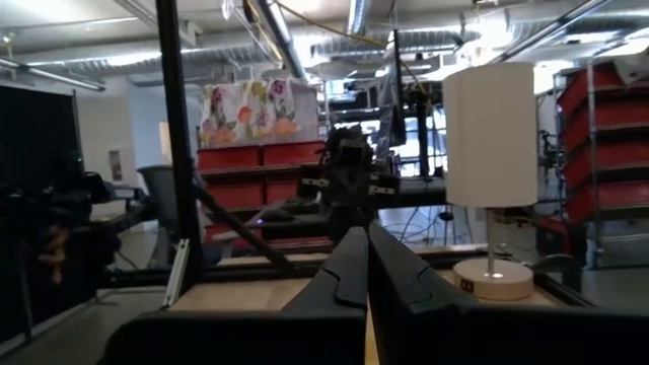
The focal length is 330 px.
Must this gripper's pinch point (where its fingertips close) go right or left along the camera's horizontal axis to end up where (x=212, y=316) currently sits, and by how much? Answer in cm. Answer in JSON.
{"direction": "left", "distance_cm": 2.3}

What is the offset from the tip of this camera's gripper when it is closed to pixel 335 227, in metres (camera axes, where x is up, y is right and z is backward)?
(-0.078, 0.007, -0.629)

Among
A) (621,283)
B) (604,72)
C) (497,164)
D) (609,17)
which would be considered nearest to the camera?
(497,164)

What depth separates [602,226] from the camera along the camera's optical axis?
270.8cm

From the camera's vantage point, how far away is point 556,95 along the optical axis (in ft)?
10.339

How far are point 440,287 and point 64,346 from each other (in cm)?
293.2

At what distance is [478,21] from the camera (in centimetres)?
397.8

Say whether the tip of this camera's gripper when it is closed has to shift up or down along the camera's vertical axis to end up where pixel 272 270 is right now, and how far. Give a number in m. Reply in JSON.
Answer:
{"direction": "down", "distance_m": 0.184}

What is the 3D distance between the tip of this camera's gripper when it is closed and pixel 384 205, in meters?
0.527

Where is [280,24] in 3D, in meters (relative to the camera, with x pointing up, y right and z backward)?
(1.547, -0.455, -3.192)

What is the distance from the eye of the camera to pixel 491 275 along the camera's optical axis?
61.4 cm

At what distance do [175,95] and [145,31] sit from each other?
422.9 cm

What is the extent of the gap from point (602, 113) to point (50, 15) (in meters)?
5.621

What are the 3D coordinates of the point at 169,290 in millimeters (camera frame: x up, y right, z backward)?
(-219, -325, -678)

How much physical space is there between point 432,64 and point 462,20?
77.0 centimetres

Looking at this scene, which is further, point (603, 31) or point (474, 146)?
point (603, 31)

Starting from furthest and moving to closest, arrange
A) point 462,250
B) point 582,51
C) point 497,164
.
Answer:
point 582,51
point 462,250
point 497,164

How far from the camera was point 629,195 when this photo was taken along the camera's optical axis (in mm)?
2659

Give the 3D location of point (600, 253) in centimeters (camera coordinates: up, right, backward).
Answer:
(-57.3, 225.4, -269.7)

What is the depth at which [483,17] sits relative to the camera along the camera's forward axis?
156.33 inches

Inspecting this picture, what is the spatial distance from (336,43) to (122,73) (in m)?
2.877

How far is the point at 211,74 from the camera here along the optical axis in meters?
4.725

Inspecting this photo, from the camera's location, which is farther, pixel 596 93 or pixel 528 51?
pixel 528 51

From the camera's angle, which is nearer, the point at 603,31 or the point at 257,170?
the point at 257,170

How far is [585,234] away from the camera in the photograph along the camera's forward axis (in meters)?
2.793

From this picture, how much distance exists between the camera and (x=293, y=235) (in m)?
1.078

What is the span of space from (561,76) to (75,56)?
5464 millimetres
